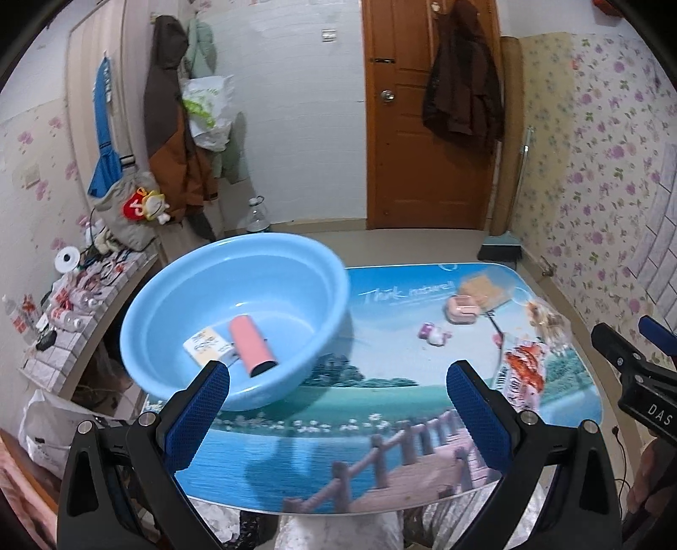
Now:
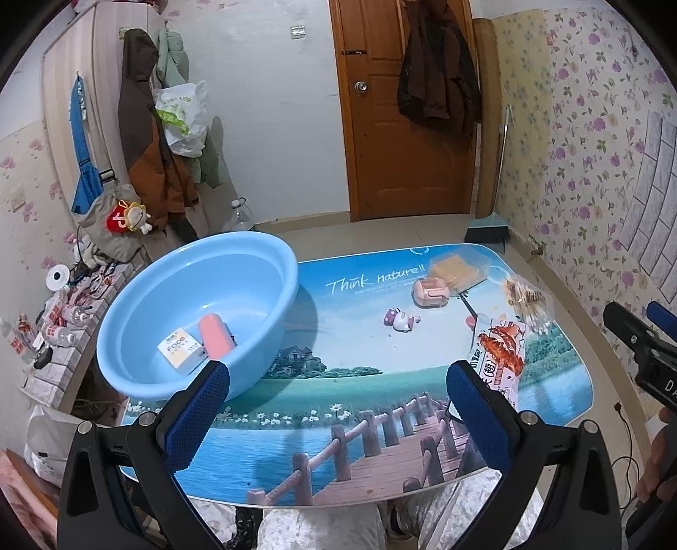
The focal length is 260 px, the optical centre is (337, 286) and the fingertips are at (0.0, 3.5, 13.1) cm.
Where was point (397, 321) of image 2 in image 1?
[432, 335]
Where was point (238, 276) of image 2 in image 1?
[272, 278]
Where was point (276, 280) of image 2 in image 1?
[318, 287]
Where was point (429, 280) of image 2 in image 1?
[461, 298]
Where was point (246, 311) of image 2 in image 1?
[281, 314]
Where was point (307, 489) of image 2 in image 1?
[346, 497]
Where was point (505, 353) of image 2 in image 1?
[529, 371]
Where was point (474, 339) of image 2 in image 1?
[501, 356]
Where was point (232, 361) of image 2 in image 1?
[288, 369]
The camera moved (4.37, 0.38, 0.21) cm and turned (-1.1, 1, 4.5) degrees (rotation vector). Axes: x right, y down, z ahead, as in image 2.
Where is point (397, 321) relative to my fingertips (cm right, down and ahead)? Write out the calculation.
Same point in image 1: (432, 335)
Lens distortion: too large to triangulate
Depth ≈ 29.5 cm
Right of the camera ≈ 7.0 cm
Down from the camera ≈ 4.1 cm
Offset = (right, down, depth) − fingertips = (7.0, 4.1, 29.5) − (0.0, 3.5, 13.1) = (7.0, 0.6, 16.4) cm
Would the fingertips close on that exact spot? no
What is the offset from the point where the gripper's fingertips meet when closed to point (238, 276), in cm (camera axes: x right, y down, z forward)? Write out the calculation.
Same point in image 1: (272, 278)
Lens distortion: too large to triangulate
Depth ≈ 34.6 cm
Right of the camera ≈ -14.0 cm
Down from the camera ≈ -1.4 cm
Offset = (right, down, depth) − fingertips = (-14.0, -1.4, 34.6) − (0.0, 3.5, 13.1) = (-14.0, -4.9, 21.5) cm
Would the fingertips close on that exact spot? no
